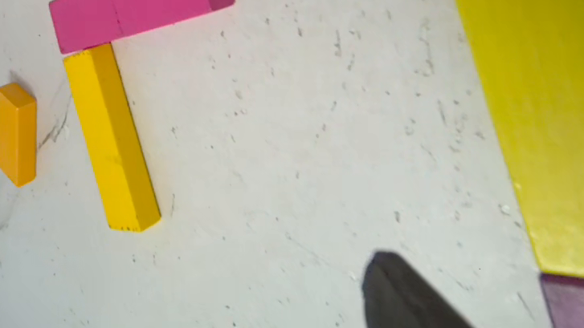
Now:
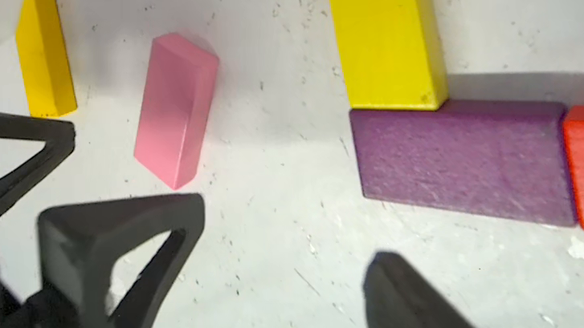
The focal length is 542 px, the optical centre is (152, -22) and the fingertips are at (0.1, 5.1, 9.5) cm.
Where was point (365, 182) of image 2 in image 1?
out of view
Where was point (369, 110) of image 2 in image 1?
[574, 278]
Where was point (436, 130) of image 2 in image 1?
out of view
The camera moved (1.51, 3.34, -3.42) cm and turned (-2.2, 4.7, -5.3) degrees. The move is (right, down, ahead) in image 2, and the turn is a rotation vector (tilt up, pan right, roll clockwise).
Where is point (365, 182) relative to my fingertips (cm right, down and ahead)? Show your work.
In image 1: out of view, so can't triangulate
Depth by eye ≈ 18.7 cm
Right of the camera ≈ 7.4 cm
Down from the camera ≈ 6.6 cm
Offset = (right, down, depth) − fingertips = (7.4, 6.6, 18.7) − (0.1, 5.1, 9.5) = (7.3, 1.5, 9.2) cm
Between the fingers? no
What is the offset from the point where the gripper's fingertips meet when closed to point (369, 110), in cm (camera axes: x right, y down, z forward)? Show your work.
In image 1: (574, 278)
Lens distortion: small
Without the rotation = (574, 278) rotated by (2.2, -4.7, 5.3) degrees = (474, 269)
Disparity in y = 269 − 110 = 159 px
Pixels from centre = 269 − (-22) = 291 px
Depth = (focal length × move down − pixels from centre × move ahead) / disparity = (542 × 3.34 − 291 × (-3.42)) / 159 = (1810.28 − (-995.22)) / 159 = 2805.5 / 159 = 17.6 cm
Right of the camera ≈ 7.1 cm
Down from the camera ≈ 4.0 cm
Offset = (right, down, depth) − fingertips = (7.1, 4.0, 17.6) − (0.1, 5.1, 9.5) = (7.0, -1.1, 8.1) cm
Between the fingers? no
